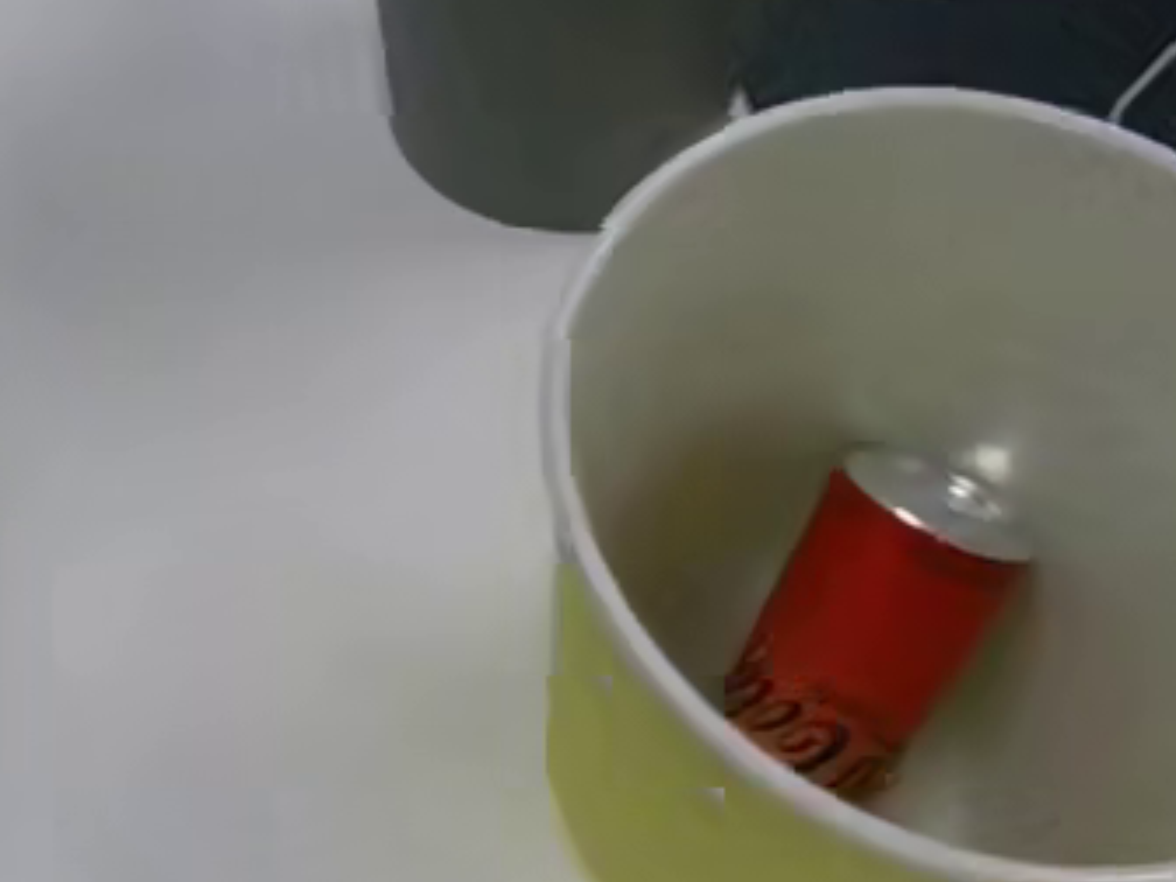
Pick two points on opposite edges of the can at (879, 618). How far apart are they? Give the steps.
True span: about 6.4 cm
Edge pixels: (788, 559), (958, 670)
Span in pixels = sqrt((958 - 788)^2 + (670 - 559)^2) = 203 px
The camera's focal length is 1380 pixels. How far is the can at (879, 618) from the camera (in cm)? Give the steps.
Depth = focal length * true span / span in pixels = 1380 * 6.4 / 203 = 43.5 cm
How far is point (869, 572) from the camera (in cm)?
42.7
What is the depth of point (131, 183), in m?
0.634
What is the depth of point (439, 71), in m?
0.574
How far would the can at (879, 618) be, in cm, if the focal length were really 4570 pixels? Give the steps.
Depth = focal length * true span / span in pixels = 4570 * 6.4 / 203 = 144.1 cm
